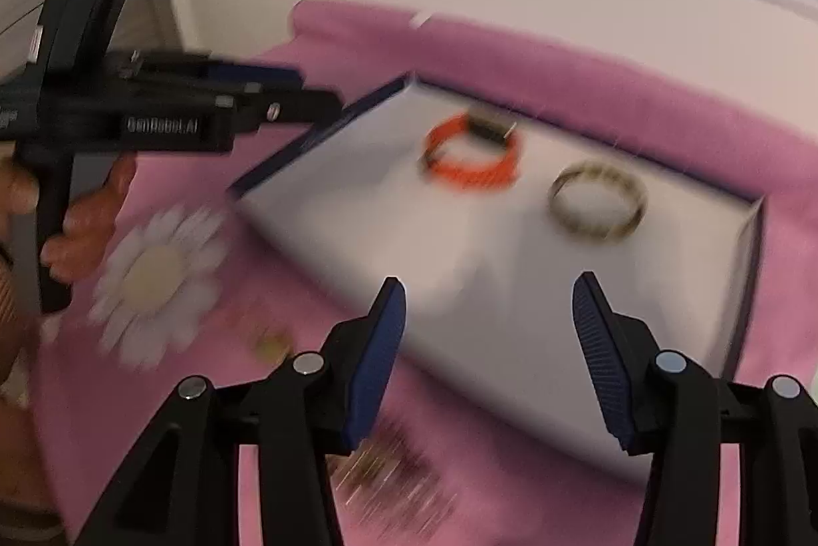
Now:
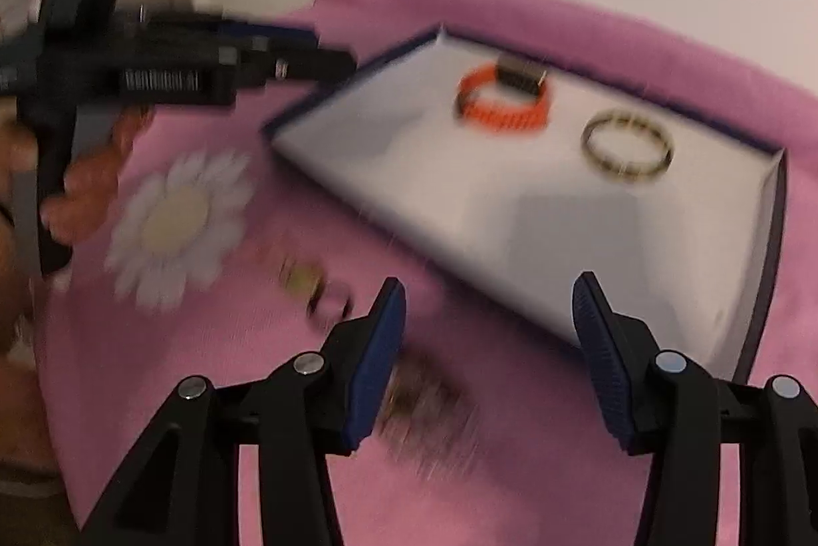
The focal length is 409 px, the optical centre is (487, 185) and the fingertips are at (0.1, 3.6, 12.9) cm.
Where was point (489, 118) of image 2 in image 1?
[455, 174]
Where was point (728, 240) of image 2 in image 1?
[701, 297]
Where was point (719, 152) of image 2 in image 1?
[694, 203]
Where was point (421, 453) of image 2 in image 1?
[383, 520]
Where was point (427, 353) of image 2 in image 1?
[390, 429]
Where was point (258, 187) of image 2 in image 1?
[231, 248]
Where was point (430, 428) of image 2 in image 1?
[391, 501]
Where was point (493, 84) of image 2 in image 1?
[462, 136]
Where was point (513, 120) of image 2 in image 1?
[480, 176]
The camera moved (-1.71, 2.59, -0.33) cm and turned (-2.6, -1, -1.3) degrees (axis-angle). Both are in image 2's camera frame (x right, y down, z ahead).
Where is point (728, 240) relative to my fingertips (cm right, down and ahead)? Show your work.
Match in image 1: (701, 297)
Lens distortion: too large to triangulate
Depth by eye ≈ 20.4 cm
Right of the camera ≈ 13.9 cm
Down from the camera ≈ 3.1 cm
Offset = (right, down, depth) - fingertips = (13.9, 3.1, 20.4) - (0.1, 3.6, 12.9) = (13.8, -0.5, 7.5) cm
If I closed now, would that point be between the fingertips? no
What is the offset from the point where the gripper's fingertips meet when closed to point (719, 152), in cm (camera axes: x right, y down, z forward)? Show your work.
Match in image 1: (694, 203)
Lens distortion: too large to triangulate
Depth by eye ≈ 24.4 cm
Right of the camera ≈ 15.7 cm
Down from the camera ≈ -2.3 cm
Offset = (right, down, depth) - fingertips = (15.7, -2.3, 24.4) - (0.1, 3.6, 12.9) = (15.6, -5.9, 11.5) cm
If I closed now, would that point be between the fingertips? no
